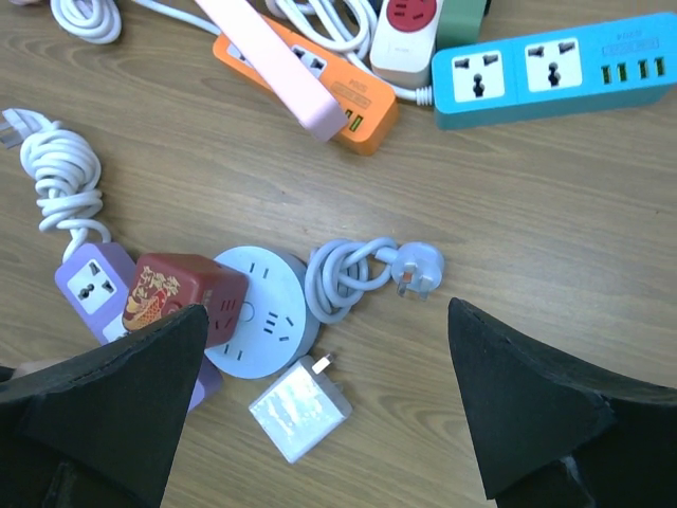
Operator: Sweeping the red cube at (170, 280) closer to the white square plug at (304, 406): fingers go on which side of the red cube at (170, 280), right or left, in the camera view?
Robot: Left.
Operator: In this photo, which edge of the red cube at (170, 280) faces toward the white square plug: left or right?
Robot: Right.
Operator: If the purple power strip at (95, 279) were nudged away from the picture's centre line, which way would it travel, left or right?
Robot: Left.
